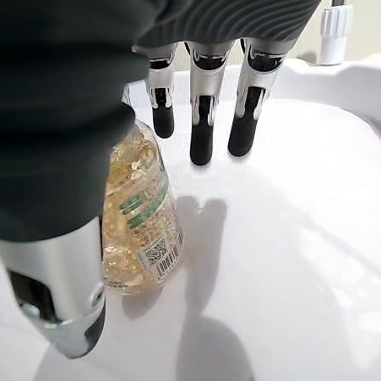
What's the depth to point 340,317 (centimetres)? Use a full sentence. Measured from the camera, point 340,317 is 9.5 centimetres away.
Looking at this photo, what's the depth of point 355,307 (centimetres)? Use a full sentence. Point 355,307 lies at roughly 9.7 centimetres from the camera.
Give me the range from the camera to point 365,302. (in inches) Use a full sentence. Relative to the camera, point 365,302 sits at a depth of 3.9 inches.
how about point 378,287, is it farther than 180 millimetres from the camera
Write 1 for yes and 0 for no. 0
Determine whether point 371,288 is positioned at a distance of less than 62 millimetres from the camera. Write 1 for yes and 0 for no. 0
